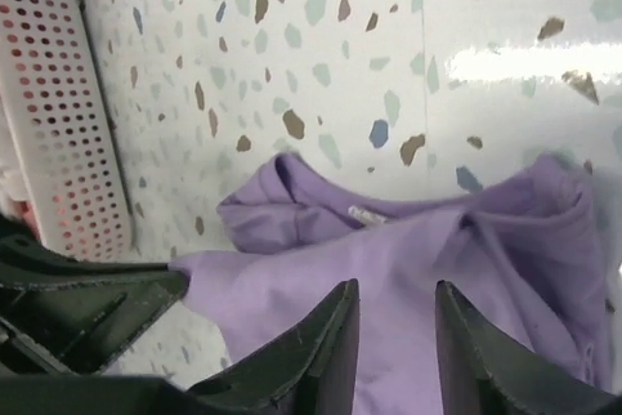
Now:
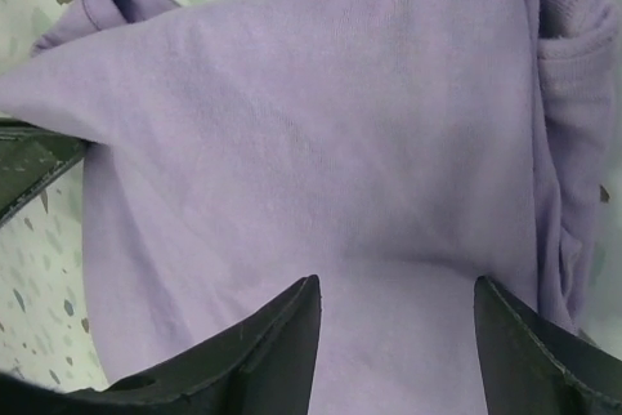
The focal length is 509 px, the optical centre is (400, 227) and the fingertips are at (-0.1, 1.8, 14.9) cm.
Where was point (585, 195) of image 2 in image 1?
[590, 307]
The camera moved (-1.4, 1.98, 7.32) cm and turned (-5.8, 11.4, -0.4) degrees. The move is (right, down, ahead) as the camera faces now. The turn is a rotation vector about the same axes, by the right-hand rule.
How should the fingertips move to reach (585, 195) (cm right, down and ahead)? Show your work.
In image 1: (590, 307)
Lens distortion: small
With the camera's turn undone = (590, 307) rotated by (5.8, -11.4, 0.4) degrees = (479, 253)
Parallax in x = 479 - 585 = -106 px
Pixels from centre = 479 - 400 = 79 px
Depth = (focal length * move right - pixels from centre * move ahead) / parallax = (509 * (-1.4) - 79 * 7.32) / (-106) = (-712.6 - 578.28) / (-106) = -1290.88 / (-106) = 12.2 cm
Right of the camera = (x - centre x) * depth / focal length = (585 - 400) * 12.2 / 509 = 4.4 cm
Down from the camera = (y - centre y) * depth / focal length = (195 - 227) * 12.2 / 509 = -0.8 cm
Offset = (right, down, depth) - fingertips = (4.4, -0.8, 12.2) - (-0.1, 1.8, 14.9) = (4.5, -2.6, -2.7) cm
Is that point where the fingertips would close? no
